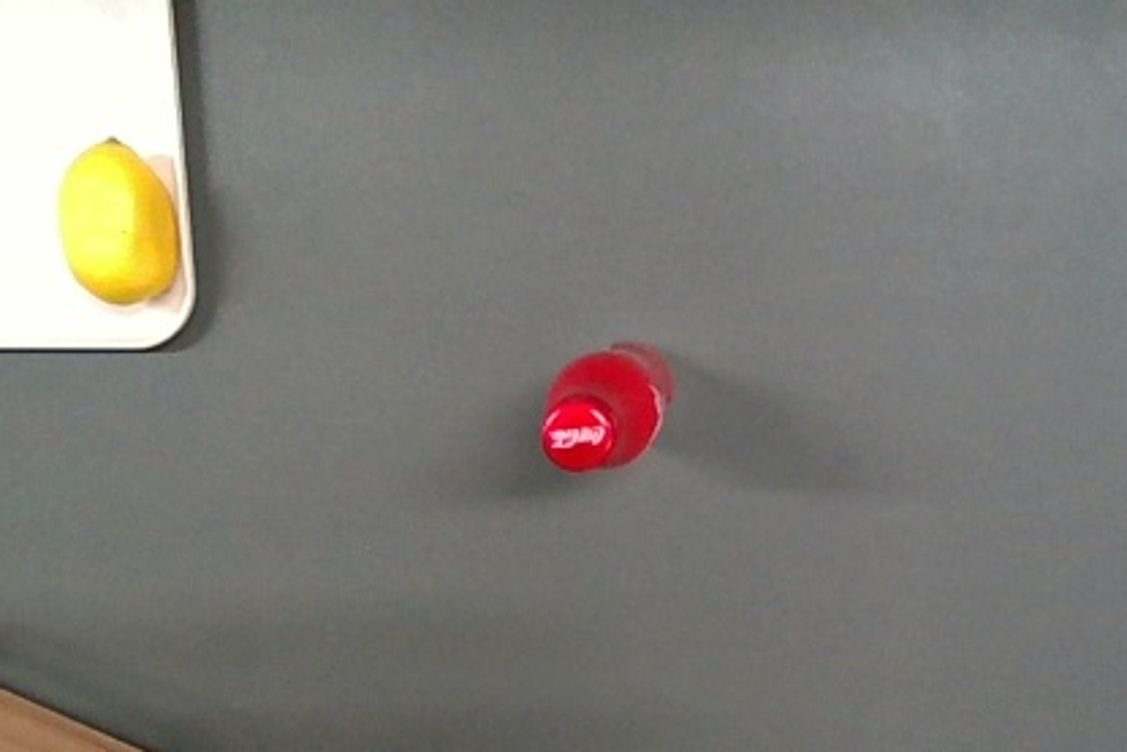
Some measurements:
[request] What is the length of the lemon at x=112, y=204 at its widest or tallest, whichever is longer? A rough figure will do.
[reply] 8cm
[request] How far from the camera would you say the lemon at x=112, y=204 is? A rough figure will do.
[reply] 53cm
